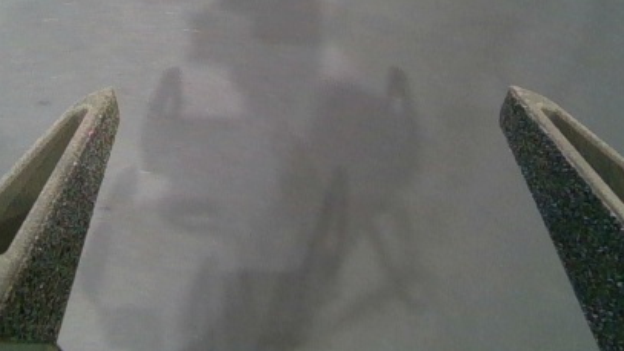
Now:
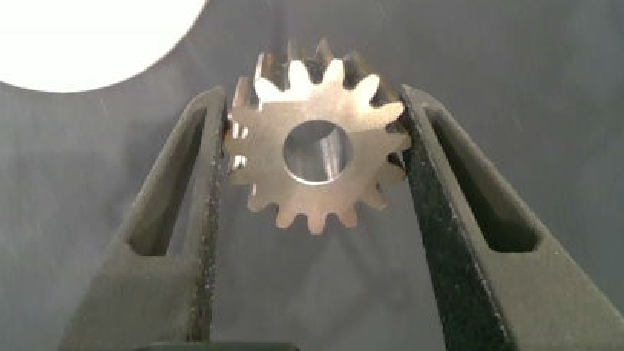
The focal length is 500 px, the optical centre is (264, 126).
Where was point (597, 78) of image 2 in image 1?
out of view
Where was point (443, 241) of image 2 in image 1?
on the gripper
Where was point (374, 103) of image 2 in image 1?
moved
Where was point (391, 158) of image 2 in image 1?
on the gripper
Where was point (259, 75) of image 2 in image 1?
moved
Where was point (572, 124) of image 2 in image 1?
out of view
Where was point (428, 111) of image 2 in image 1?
on the gripper
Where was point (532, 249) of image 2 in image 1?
on the gripper
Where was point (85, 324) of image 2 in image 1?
on the gripper
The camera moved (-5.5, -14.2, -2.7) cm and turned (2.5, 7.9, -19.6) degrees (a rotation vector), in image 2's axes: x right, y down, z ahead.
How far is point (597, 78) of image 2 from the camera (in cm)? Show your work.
Same point in image 1: out of view, so can't triangulate
Depth by eye ≈ 23.2 cm
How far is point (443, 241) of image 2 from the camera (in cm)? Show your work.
Same point in image 1: it moves with the camera, so can't triangulate
Depth by eye ≈ 8.8 cm
